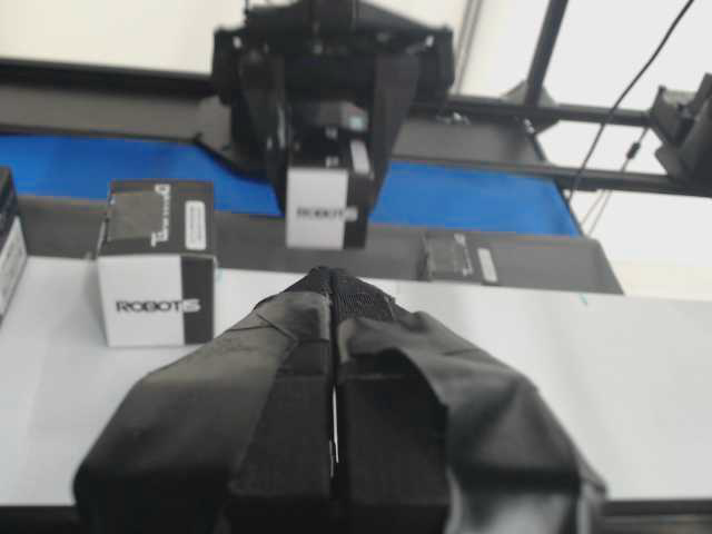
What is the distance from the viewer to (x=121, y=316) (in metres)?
0.317

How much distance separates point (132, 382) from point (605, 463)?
21.1 cm

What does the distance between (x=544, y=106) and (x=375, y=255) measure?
49.8 centimetres

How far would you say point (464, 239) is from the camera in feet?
1.716

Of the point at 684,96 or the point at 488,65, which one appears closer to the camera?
the point at 684,96

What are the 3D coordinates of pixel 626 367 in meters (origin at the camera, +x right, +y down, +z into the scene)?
(0.144, 0.053, 0.356)

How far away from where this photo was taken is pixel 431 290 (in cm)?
39.1

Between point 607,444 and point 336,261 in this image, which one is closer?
point 607,444

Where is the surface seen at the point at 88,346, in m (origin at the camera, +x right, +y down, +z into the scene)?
(-0.118, 0.039, 0.329)

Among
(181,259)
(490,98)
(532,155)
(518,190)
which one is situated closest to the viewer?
(181,259)

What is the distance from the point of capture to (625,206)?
1926 mm

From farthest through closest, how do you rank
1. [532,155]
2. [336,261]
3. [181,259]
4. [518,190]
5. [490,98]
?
[490,98] > [532,155] > [518,190] > [336,261] > [181,259]

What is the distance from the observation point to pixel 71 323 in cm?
33.9

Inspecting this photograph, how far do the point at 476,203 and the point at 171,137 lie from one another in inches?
13.47

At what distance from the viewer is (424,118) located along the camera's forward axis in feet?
3.053

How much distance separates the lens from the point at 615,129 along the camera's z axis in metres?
1.765

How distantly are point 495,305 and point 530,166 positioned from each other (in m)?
0.490

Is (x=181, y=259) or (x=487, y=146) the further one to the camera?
(x=487, y=146)

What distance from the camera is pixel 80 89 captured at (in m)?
0.859

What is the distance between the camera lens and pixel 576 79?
1675 mm

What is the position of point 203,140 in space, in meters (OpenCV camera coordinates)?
(-0.152, -0.134, 0.776)

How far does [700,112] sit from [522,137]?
0.214 m

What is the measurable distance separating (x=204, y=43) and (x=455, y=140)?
842 mm
